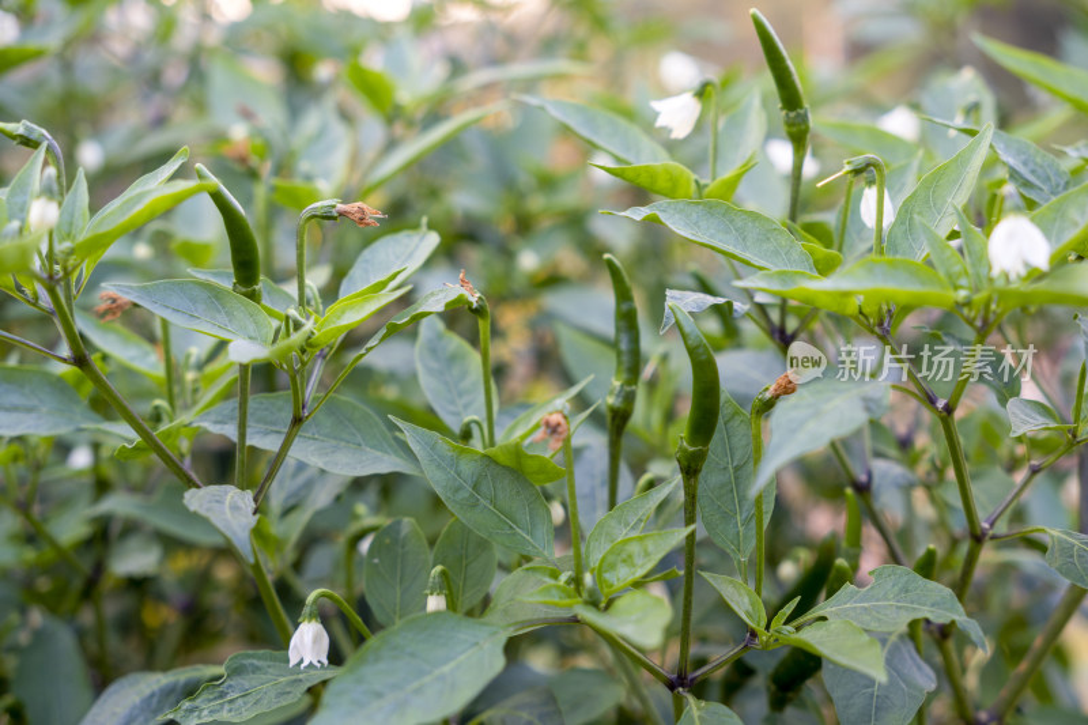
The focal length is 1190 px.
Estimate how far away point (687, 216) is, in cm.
30.0
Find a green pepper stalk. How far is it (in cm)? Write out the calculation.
Location: (694, 454)
Opposite edges: (683, 680), (694, 321)
Size in pixels = sqrt((694 - 683)**2 + (680 - 321)**2) = 359 px
Real size ~ 8.8 cm
Distance from the camera = focal length * real size / size in pixels = 1190 * 8.8 / 359 = 29.2 cm
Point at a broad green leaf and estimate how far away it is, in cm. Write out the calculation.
Location: (318, 435)
Opposite edges: (201, 414), (411, 457)
Size in pixels = sqrt((411 - 201)**2 + (457 - 414)**2) = 214 px
Real size ~ 5.9 cm
Distance from the camera = focal length * real size / size in pixels = 1190 * 5.9 / 214 = 32.8 cm
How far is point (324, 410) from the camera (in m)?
0.333
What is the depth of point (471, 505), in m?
0.302
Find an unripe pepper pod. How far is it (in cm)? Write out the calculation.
Location: (237, 238)
Opposite edges: (203, 165), (259, 301)
Size in pixels = sqrt((259 - 203)**2 + (301 - 165)**2) = 147 px
Real size ~ 3.7 cm
Distance from the camera = focal length * real size / size in pixels = 1190 * 3.7 / 147 = 30.0 cm
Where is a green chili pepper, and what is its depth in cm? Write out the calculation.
Location: (623, 372)
Opposite edges: (612, 508), (618, 260)
Size in pixels = sqrt((618 - 612)**2 + (508 - 260)**2) = 248 px
Real size ~ 7.0 cm
Distance from the camera = focal length * real size / size in pixels = 1190 * 7.0 / 248 = 33.6 cm
